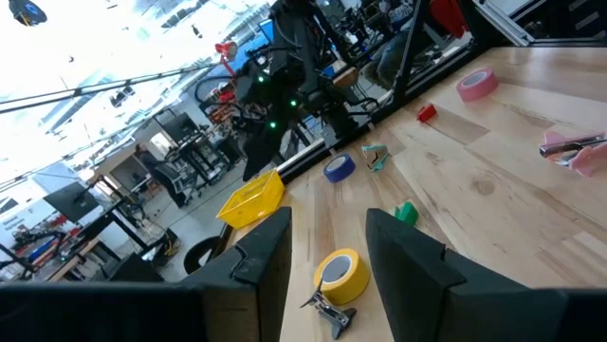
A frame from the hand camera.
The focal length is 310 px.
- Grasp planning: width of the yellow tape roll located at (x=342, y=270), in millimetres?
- ~56 millimetres
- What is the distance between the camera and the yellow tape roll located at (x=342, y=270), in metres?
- ~0.350 metres
